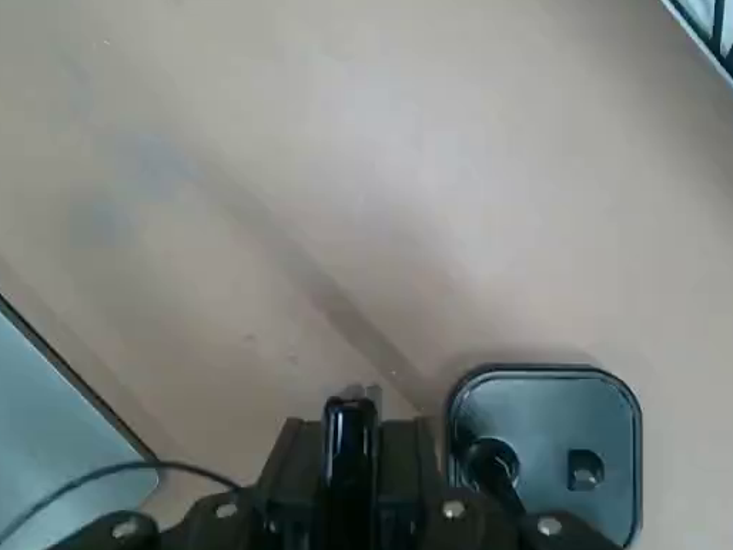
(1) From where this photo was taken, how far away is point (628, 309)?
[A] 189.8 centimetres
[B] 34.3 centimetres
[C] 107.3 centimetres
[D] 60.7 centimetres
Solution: B
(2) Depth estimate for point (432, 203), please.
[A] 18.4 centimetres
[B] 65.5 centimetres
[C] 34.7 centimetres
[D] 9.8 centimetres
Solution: C
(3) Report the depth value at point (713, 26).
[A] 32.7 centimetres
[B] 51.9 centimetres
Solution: A
